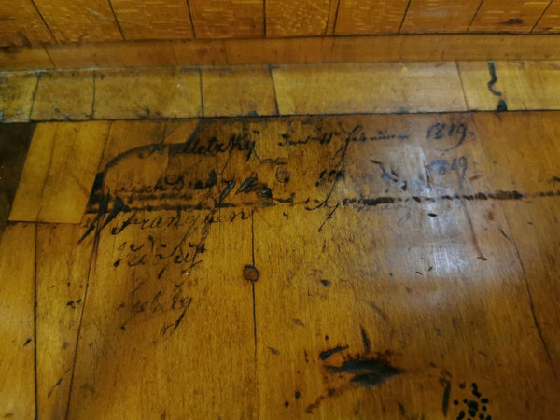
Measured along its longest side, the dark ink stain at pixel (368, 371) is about 3cm.
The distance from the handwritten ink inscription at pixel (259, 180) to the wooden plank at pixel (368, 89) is 7cm.
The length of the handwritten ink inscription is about 18cm.
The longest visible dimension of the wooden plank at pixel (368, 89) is 9cm.
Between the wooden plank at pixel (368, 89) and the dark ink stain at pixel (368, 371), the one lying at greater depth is the wooden plank.
